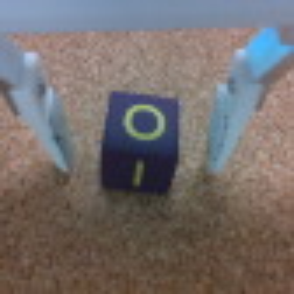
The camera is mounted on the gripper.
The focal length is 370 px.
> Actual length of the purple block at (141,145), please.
4.6 cm
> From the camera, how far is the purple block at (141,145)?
16.1 cm
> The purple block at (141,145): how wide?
3.2 cm
